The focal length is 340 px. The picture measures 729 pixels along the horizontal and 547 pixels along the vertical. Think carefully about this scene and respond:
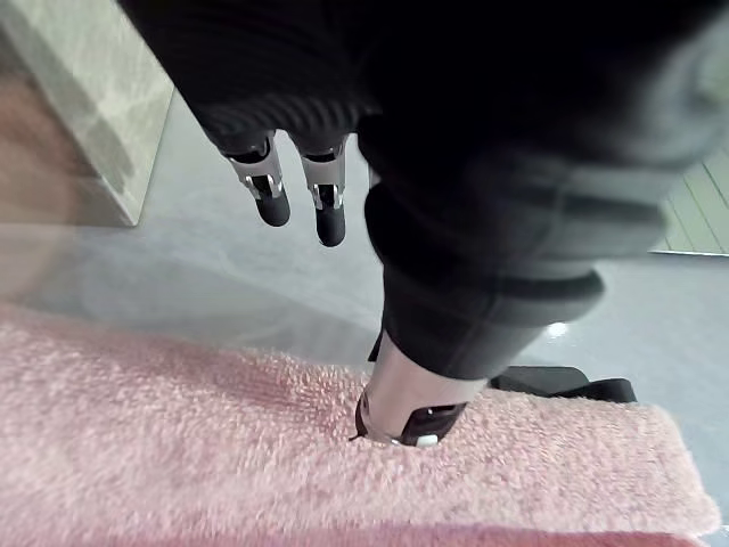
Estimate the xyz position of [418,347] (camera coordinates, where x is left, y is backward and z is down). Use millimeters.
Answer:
(-10, -75, 13)

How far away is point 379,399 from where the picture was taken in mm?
97

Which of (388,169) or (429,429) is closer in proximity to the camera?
(388,169)

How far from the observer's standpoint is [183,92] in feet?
0.26

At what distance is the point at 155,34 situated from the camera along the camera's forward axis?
6.3 centimetres

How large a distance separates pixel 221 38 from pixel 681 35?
70mm

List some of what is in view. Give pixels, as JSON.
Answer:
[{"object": "pink towel", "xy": [229, 446]}]

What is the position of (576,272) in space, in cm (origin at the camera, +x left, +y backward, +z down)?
(-3.7, -6.2, -0.3)

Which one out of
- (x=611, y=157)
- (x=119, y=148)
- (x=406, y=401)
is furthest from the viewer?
(x=119, y=148)

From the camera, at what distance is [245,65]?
0.227 ft

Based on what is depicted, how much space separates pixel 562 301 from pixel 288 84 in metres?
0.07

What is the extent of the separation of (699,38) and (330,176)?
0.12 meters

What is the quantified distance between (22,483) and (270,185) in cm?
14.9

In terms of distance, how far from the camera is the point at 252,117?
0.09m

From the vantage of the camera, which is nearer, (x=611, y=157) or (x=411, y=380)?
(x=611, y=157)

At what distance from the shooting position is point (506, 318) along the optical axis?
0.211ft

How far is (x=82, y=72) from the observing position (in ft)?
0.40

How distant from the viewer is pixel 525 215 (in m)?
0.05
